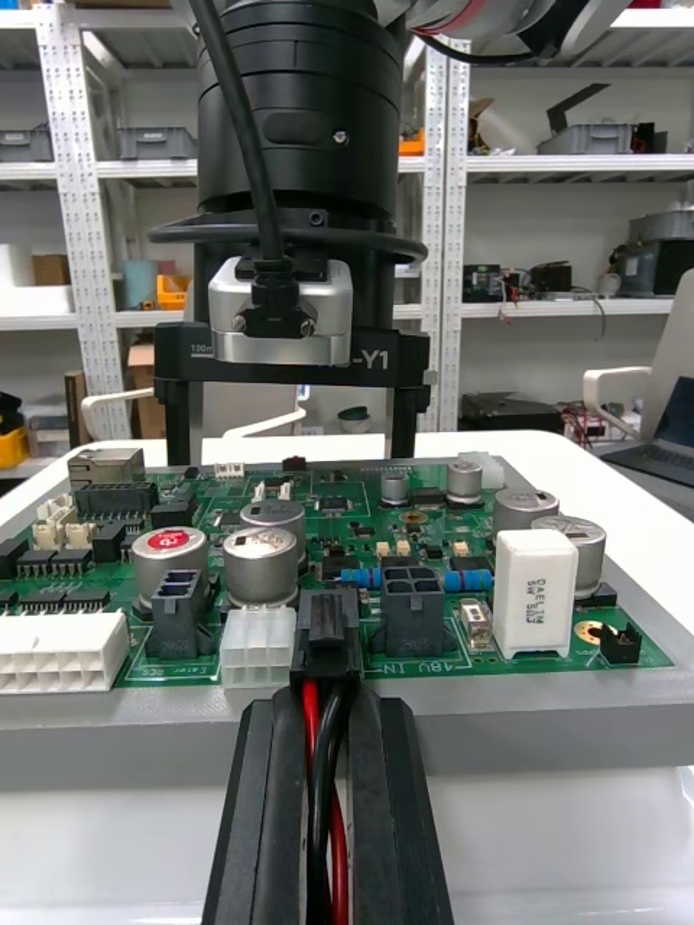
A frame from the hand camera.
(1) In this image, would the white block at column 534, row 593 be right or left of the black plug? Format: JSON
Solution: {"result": "right"}
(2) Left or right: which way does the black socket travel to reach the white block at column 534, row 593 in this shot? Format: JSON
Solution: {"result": "right"}
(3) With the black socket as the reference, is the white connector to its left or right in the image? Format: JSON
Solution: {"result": "left"}
